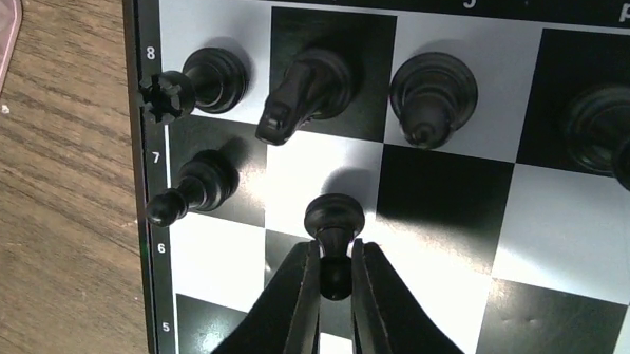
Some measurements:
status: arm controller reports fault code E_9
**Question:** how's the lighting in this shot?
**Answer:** it's fairly bright, with some glare on the board and soft shadows by the pieces.

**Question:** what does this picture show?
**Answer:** a dark gripper is reaching over a black and white chessboard with several black pieces on it.

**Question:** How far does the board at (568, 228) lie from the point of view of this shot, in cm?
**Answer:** 9.8 centimeters

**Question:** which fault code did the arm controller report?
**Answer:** it reported fault code E_9.

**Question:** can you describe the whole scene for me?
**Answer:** a chessboard with a black border sits on a brown wood-grain surface, seen from above. black chess pieces stand near one corner of it, including one with a notched top like a rook. two dark gripper fingers come in from the bottom edge, right by one of the pieces.

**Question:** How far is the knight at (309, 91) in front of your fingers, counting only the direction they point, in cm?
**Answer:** 0.7 centimeters

